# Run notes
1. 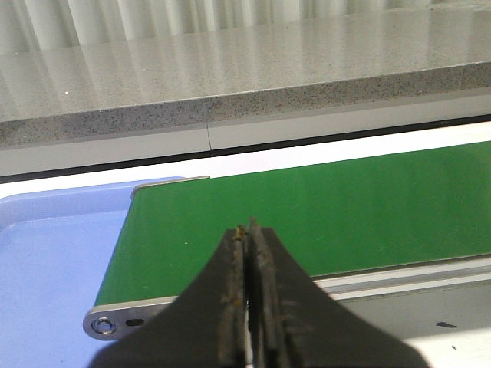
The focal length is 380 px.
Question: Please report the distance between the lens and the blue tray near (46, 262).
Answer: 15.5 inches

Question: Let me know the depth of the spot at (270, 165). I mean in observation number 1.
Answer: 20.6 inches

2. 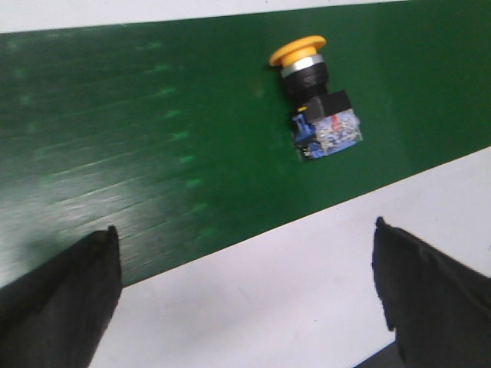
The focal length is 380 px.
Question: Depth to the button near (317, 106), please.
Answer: 9.2 inches

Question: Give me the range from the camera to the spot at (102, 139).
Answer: 8.4 inches

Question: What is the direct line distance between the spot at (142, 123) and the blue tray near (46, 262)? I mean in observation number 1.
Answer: 8.8 inches

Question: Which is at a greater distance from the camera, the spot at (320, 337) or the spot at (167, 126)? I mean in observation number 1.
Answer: The spot at (167, 126)

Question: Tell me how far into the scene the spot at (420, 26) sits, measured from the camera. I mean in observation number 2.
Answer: 12.4 inches

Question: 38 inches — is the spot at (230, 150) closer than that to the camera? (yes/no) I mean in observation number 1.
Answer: Yes

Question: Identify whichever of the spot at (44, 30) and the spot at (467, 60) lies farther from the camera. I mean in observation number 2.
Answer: The spot at (467, 60)

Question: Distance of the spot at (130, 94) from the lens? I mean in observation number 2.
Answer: 8.9 inches

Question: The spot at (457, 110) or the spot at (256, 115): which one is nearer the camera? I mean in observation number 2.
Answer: The spot at (256, 115)

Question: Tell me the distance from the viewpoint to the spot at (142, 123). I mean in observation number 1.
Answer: 21.2 inches

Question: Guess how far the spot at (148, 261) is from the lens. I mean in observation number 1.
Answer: 11.0 inches

